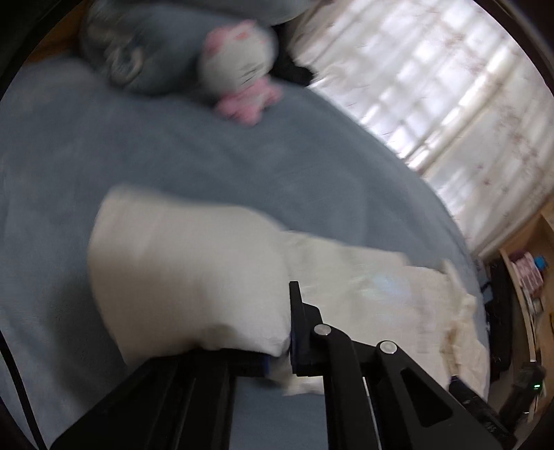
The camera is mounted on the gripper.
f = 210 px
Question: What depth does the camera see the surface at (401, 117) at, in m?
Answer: It's 0.902 m away.

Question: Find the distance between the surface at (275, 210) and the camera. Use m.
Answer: It's about 0.269 m away.

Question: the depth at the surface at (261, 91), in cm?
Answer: About 35.7 cm from the camera.

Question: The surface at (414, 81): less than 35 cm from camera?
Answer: No

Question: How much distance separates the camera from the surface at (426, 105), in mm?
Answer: Roughly 787 mm from the viewpoint.

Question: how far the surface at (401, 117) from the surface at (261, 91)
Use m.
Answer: About 0.973 m.

